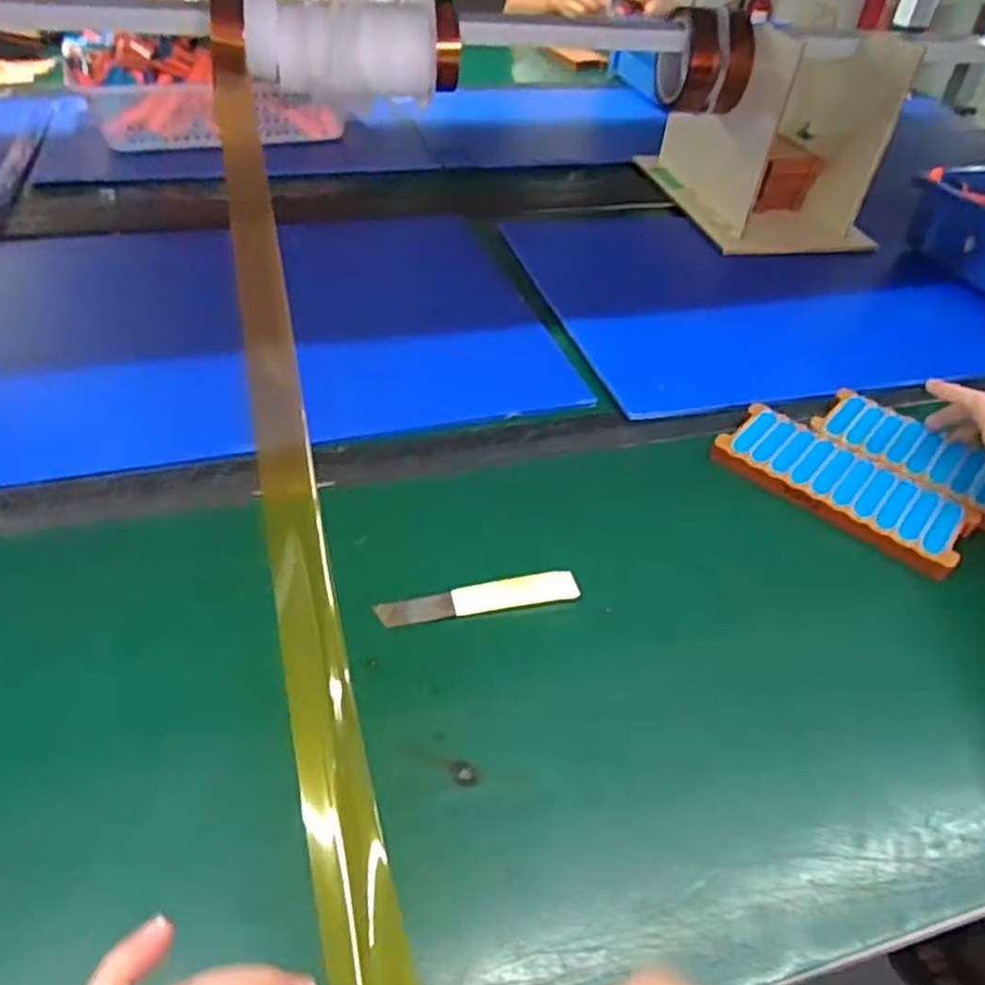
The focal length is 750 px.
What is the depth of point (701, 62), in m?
0.812
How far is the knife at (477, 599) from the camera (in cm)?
44.7
